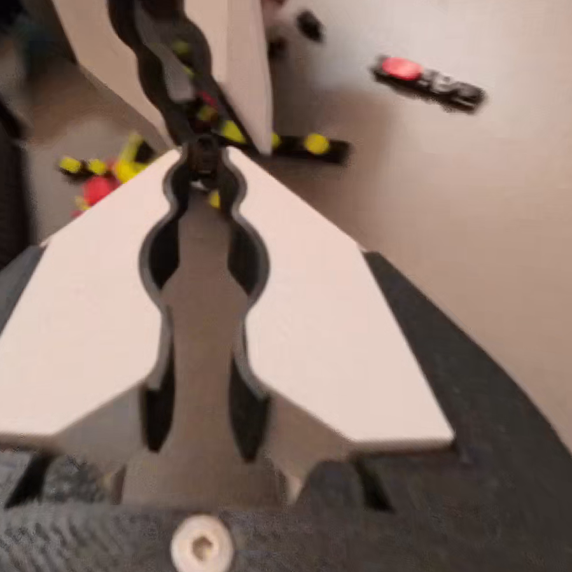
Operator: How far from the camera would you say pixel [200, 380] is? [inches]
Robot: 8.0 inches
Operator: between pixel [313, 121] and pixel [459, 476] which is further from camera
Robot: Pixel [313, 121]
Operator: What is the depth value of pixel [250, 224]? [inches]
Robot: 4.0 inches
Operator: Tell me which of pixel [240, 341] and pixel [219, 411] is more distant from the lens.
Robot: Pixel [219, 411]
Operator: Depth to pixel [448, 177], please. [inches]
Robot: 7.4 inches
